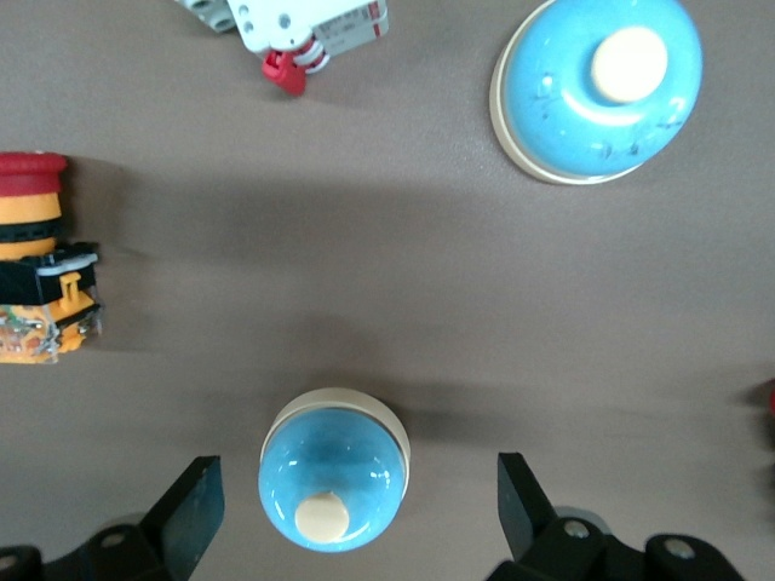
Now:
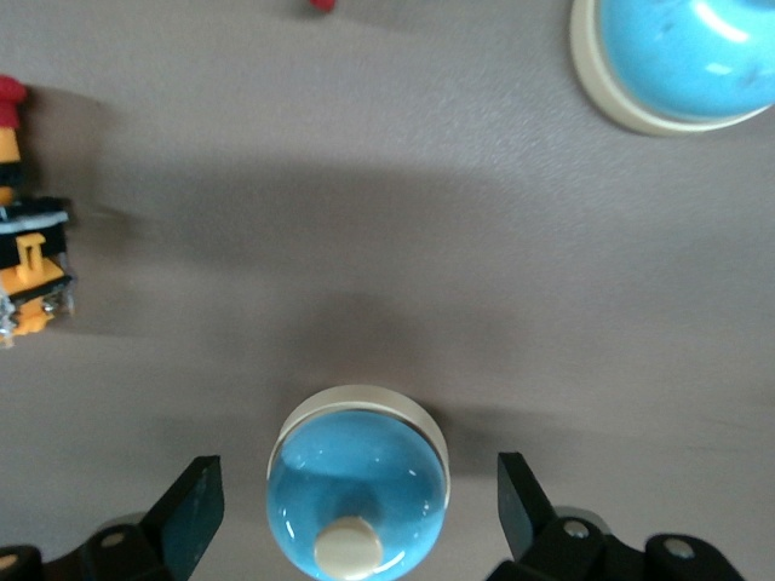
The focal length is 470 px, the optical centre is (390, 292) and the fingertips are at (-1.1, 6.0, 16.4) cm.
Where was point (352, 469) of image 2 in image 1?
[326, 455]
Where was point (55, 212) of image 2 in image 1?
[88, 254]
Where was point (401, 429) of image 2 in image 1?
[366, 422]
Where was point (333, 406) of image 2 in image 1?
[312, 405]
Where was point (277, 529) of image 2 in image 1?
[268, 506]
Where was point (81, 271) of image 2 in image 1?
[107, 300]
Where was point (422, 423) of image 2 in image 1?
[385, 418]
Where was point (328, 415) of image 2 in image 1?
[308, 413]
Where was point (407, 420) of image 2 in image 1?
[372, 416]
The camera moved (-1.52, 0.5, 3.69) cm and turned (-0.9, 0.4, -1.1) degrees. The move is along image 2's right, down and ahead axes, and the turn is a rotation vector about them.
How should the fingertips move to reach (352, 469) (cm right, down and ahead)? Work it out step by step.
Match in image 1: (326, 455)
Lens distortion: small
Corrected for the turn = (326, 455) rotated by (0.9, -0.4, 1.1) degrees = (320, 446)
Shift in x = 320 − 352 = -32 px
Pixels from centre = 320 − 390 = -70 px
Depth = (focal length × move right − pixels from centre × move ahead) / shift = (470 × (-1.52) − (-70) × 3.69) / (-32) = (-714.4 − (-258.3)) / (-32) = -456.1 / (-32) = 14.3 cm
Right of the camera = (x − centre x) × depth / focal length = (352 − 390) × 14.3 / 470 = -1.2 cm
Down from the camera = (y − centre y) × depth / focal length = (469 − 292) × 14.3 / 470 = 5.4 cm
From the fingertips = (right, down, depth) − fingertips = (-1.2, 5.4, 14.3) − (-1.1, 6.0, 16.4) = (-0.1, -0.6, -2.1) cm
If I closed now, would that point be between the fingertips? yes
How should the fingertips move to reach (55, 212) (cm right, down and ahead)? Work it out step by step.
Match in image 1: (88, 254)
Lens distortion: small
Corrected for the turn = (88, 254) rotated by (0.9, -0.4, 1.1) degrees = (84, 241)
Shift in x = 84 − 55 = 29 px
Pixels from centre = 84 − 390 = -306 px
Depth = (focal length × move right − pixels from centre × move ahead) / shift = (470 × (-1.52) − (-306) × 3.69) / 29 = (-714.4 − (-1129.14)) / 29 = 414.74 / 29 = 14.3 cm
Right of the camera = (x − centre x) × depth / focal length = (55 − 390) × 14.3 / 470 = -10.2 cm
Down from the camera = (y − centre y) × depth / focal length = (212 − 292) × 14.3 / 470 = -2.4 cm
From the fingertips = (right, down, depth) − fingertips = (-10.2, -2.4, 14.3) − (-1.1, 6.0, 16.4) = (-9.1, -8.4, -2.1) cm
If I closed now, would that point be between the fingertips? no
